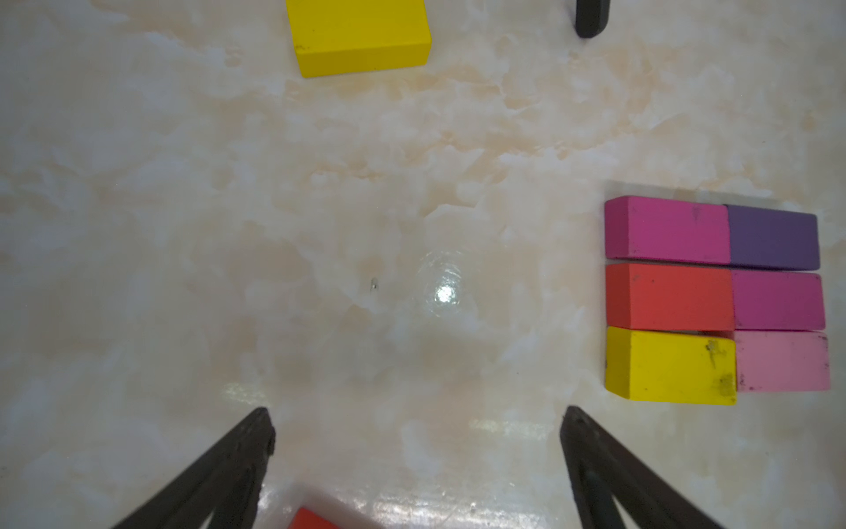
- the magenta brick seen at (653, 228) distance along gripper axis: 3 in.
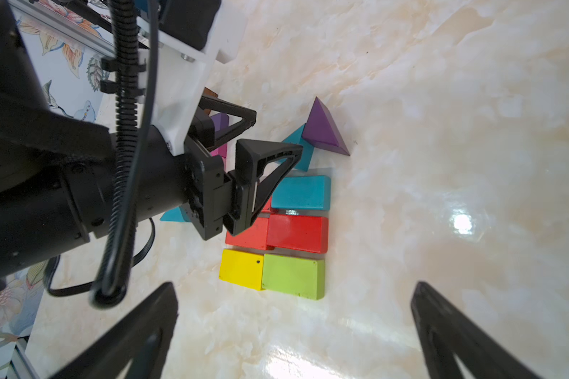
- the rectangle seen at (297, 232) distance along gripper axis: 4 in.
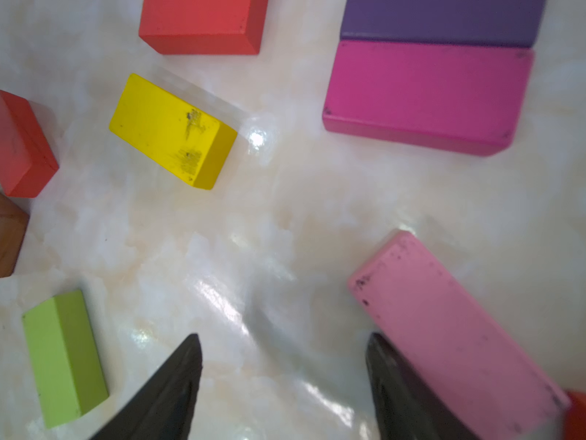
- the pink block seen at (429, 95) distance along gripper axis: 1 in.
